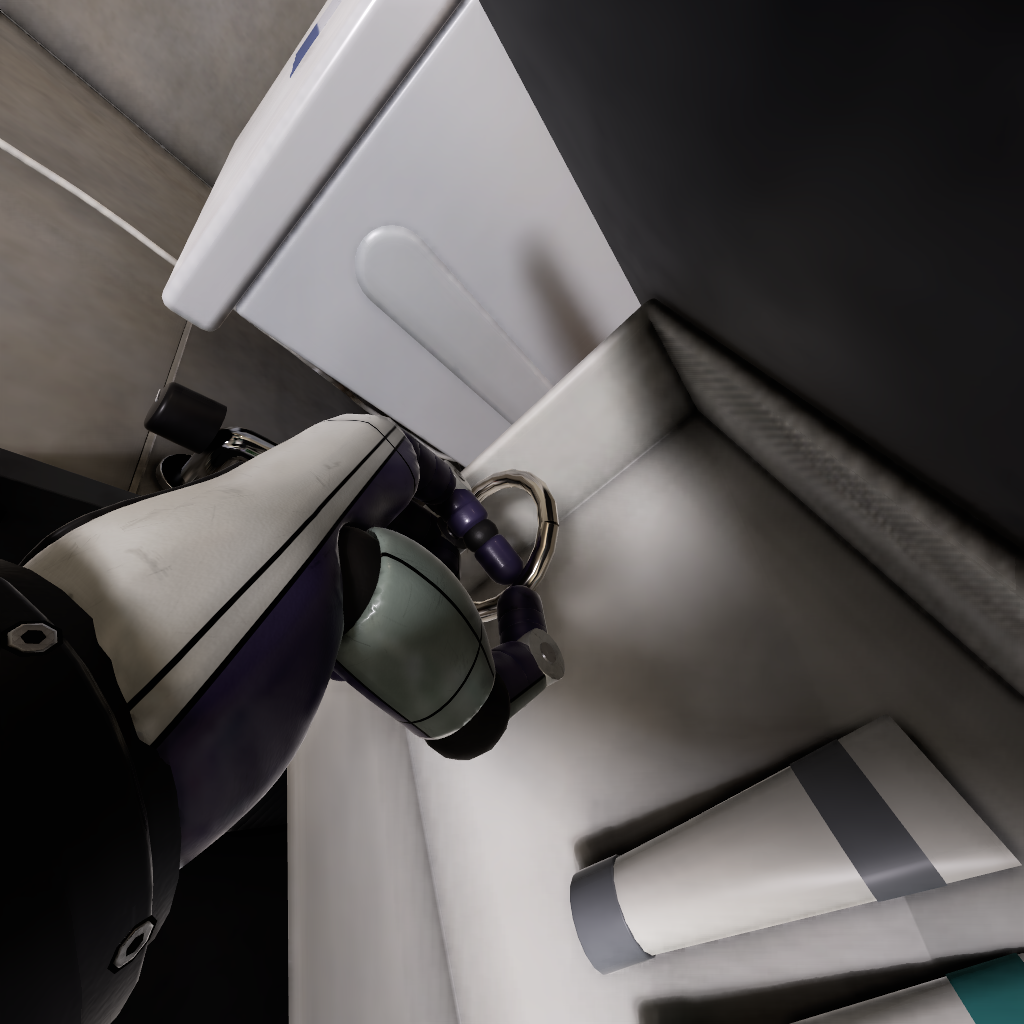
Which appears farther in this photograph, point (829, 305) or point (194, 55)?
point (194, 55)

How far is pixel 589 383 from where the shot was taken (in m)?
0.219

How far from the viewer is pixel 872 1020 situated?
0.428 feet

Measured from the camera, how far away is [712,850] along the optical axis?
160 millimetres

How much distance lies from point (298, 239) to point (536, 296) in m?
0.155

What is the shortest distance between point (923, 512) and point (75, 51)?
3.281 feet

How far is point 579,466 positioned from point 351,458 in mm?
180

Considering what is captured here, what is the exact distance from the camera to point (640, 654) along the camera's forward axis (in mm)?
225

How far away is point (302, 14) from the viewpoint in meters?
0.605

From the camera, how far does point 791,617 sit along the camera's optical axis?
0.631 ft

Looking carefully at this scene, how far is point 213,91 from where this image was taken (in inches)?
24.62

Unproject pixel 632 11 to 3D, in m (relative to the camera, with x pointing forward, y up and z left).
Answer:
(0.085, 0.097, -0.023)

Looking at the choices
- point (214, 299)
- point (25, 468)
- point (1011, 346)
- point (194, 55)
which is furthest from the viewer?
point (194, 55)

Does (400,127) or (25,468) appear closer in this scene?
(25,468)

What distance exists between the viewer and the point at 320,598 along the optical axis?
0.218 feet

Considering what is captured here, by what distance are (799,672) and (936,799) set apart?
2.04 inches

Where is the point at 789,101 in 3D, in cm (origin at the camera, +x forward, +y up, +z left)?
(7.0, 6.6, -4.5)

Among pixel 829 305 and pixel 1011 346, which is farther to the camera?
pixel 829 305

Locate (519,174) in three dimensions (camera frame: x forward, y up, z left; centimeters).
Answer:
(26.2, 20.2, -0.4)

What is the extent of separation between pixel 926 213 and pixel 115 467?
34.9 centimetres

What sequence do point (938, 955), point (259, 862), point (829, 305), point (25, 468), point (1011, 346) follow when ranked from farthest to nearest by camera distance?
point (259, 862) → point (25, 468) → point (938, 955) → point (829, 305) → point (1011, 346)

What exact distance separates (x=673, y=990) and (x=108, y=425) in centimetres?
40.4

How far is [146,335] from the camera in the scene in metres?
0.350
